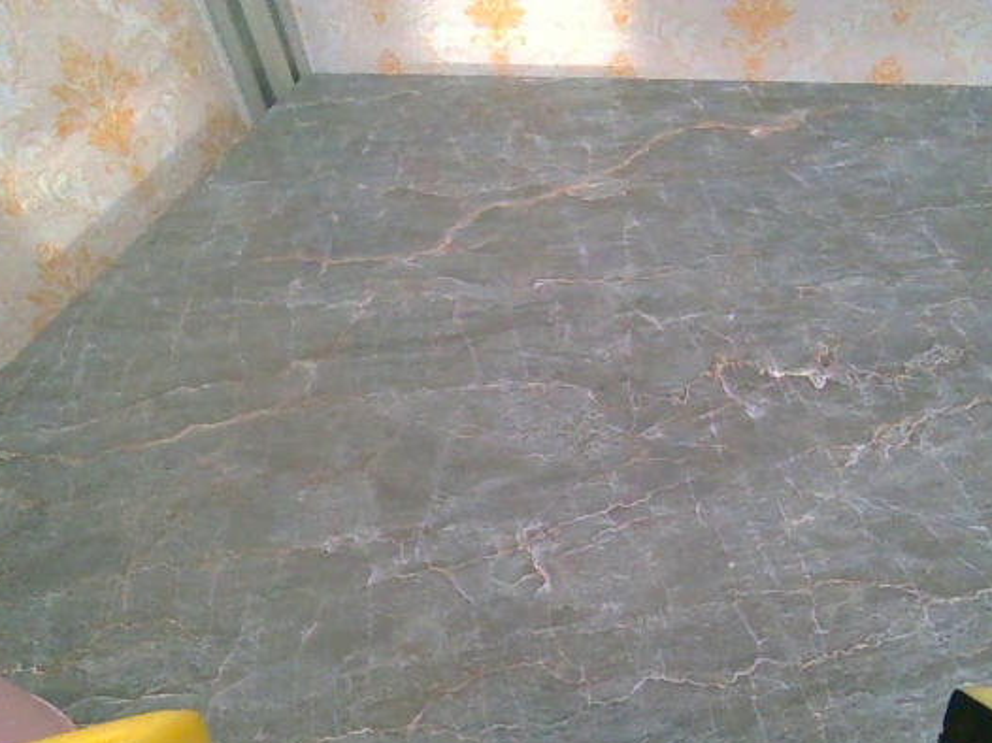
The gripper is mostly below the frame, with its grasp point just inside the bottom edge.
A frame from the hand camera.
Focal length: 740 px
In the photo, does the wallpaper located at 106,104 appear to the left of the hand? Yes.
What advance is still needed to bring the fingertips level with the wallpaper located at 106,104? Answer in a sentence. To be level with the wallpaper located at 106,104, the gripper must still advance 33.1 centimetres.
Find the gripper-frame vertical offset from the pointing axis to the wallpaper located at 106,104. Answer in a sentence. In the tool frame, the up-or-down offset from the tool line to the wallpaper located at 106,104 is 6.9 centimetres up.
